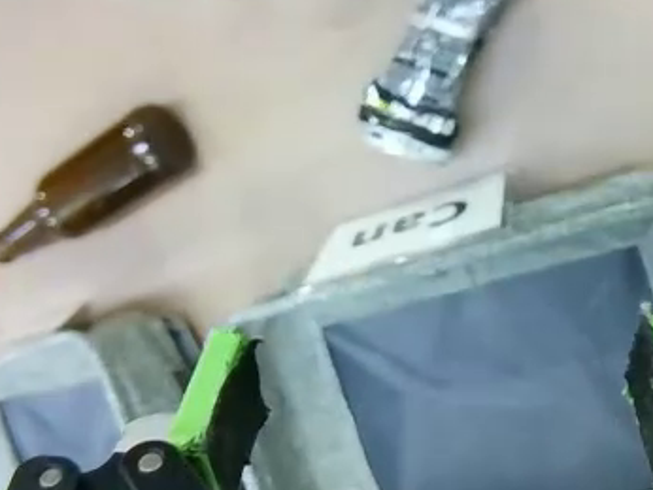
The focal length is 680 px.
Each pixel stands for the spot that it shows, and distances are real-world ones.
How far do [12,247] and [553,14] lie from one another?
42.1cm

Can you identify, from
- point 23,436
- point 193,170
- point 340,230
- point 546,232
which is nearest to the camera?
point 546,232

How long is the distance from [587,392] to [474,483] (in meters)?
0.097

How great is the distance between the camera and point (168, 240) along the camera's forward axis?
481 mm

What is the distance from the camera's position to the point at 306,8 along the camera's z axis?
16.39 inches

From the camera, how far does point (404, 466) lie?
17.22 inches

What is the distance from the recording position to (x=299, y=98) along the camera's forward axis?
1.403ft

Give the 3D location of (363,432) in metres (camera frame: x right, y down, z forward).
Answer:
(0.022, 0.124, 0.444)

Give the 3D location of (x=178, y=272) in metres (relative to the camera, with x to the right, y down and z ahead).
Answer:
(-0.106, 0.020, 0.482)

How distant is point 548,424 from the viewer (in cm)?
39.6

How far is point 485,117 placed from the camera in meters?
0.386

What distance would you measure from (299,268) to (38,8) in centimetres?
30.1

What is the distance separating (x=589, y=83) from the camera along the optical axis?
36.1 cm

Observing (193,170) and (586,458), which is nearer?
(586,458)

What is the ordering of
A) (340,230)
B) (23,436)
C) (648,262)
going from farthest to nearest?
(23,436)
(340,230)
(648,262)

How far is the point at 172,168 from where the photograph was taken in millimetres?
437

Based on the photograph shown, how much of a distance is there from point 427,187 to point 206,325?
18.7 cm

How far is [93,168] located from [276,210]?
12.6 cm

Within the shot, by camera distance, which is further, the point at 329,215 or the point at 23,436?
the point at 23,436

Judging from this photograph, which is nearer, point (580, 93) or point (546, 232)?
point (546, 232)

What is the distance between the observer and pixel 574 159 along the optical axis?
1.217 feet

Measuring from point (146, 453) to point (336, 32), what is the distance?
0.349 metres

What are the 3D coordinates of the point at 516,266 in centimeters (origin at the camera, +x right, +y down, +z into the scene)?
(10.8, 1.3, 38.5)
